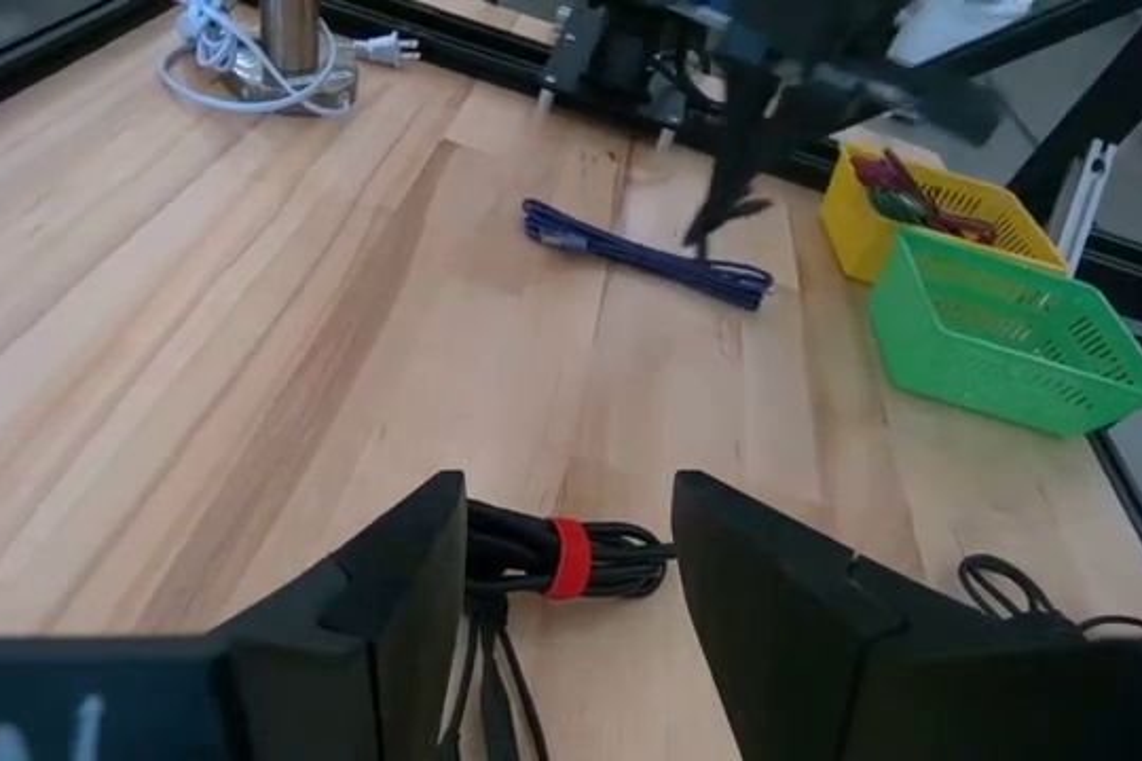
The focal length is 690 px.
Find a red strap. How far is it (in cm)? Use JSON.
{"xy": [576, 548], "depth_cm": 25.8}
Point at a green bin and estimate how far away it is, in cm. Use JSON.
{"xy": [1018, 360], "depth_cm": 39.3}
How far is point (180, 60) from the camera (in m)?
0.491
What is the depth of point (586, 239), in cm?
44.2
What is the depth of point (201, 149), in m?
0.430
